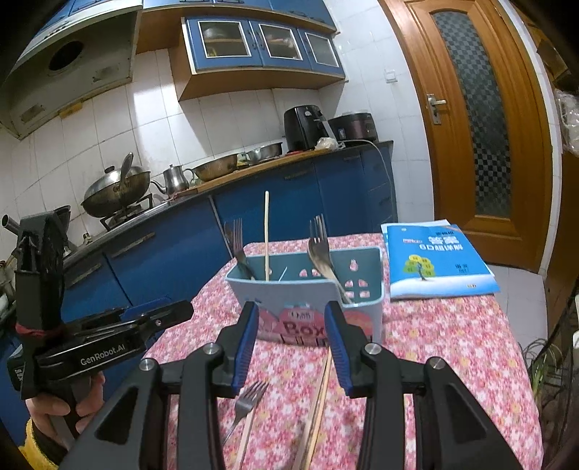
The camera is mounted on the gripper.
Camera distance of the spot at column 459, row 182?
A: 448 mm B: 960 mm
B
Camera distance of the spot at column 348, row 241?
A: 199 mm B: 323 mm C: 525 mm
C
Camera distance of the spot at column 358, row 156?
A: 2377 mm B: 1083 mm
B
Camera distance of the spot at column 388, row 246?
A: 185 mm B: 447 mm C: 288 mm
B
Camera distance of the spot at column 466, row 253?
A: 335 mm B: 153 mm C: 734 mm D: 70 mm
A
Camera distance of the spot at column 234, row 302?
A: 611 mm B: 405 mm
B
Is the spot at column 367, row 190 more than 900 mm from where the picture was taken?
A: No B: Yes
B
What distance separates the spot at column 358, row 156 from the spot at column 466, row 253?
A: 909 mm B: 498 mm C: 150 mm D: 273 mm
A
